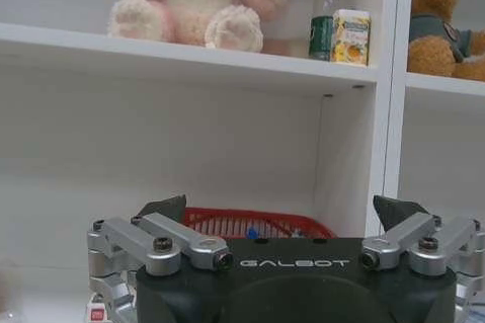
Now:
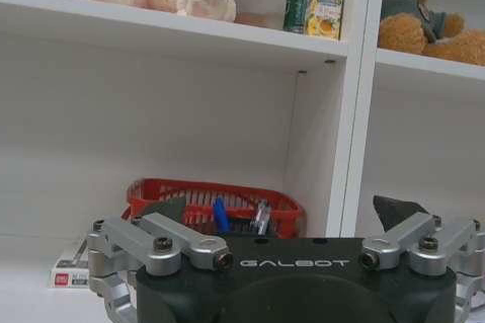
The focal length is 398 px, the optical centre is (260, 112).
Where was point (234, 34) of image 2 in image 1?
[262, 65]
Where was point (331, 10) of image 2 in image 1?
[358, 36]
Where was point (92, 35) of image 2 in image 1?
[121, 69]
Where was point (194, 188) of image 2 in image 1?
[224, 216]
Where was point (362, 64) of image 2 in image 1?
[393, 89]
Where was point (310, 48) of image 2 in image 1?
[338, 75]
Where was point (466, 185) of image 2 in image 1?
out of view
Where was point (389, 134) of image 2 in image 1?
[418, 154]
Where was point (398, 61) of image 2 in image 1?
[429, 84]
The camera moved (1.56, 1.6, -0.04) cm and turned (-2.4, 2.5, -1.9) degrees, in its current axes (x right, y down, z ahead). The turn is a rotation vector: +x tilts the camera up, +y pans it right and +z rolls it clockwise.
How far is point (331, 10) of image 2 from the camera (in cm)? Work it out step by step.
In image 1: (358, 36)
Lens distortion: small
With the camera's turn undone = (358, 36) rotated by (2.4, -2.5, 1.9) degrees = (343, 22)
Shift in x = 343 - 331 = 12 px
Pixels from centre = 343 - 260 = 83 px
Depth = (focal length · move right - pixels from centre · move ahead) / shift = (398 · 1.56 - 83 · (-0.04)) / 12 = (620.88 - (-3.32)) / 12 = 624.2 / 12 = 52.0 cm
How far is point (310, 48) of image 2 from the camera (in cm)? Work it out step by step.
In image 1: (338, 75)
Lens distortion: small
With the camera's turn undone = (338, 75) rotated by (2.4, -2.5, 1.9) degrees = (322, 61)
Shift in y = 61 - 48 = 13 px
Pixels from centre = 61 - 112 = -51 px
Depth = (focal length · move down - pixels from centre · move ahead) / shift = (398 · 1.6 - (-51) · (-0.04)) / 13 = (636.8 - 2.04) / 13 = 634.76 / 13 = 48.8 cm
